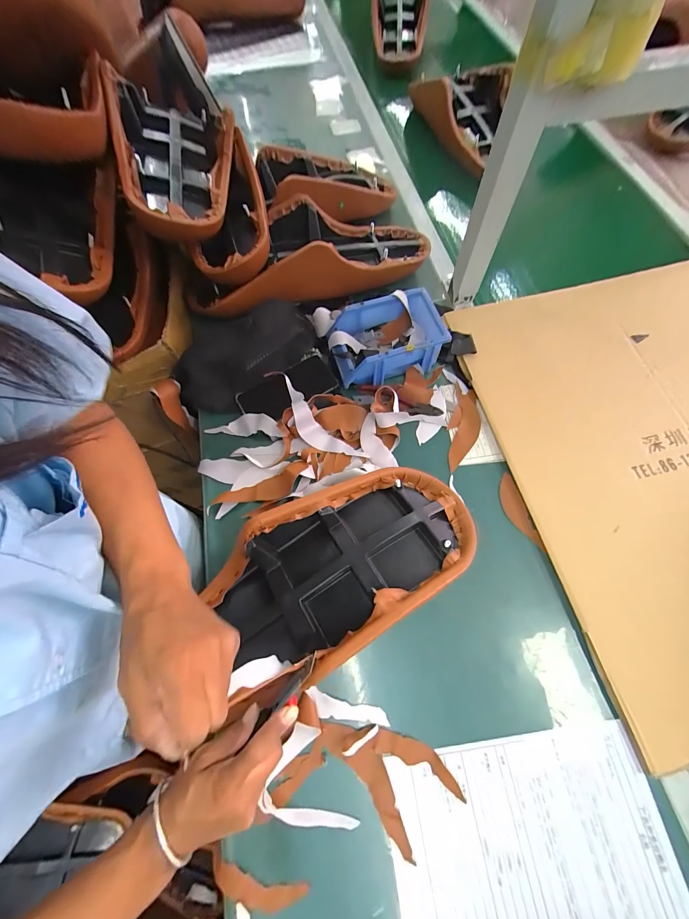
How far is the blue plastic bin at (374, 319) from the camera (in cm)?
56.8
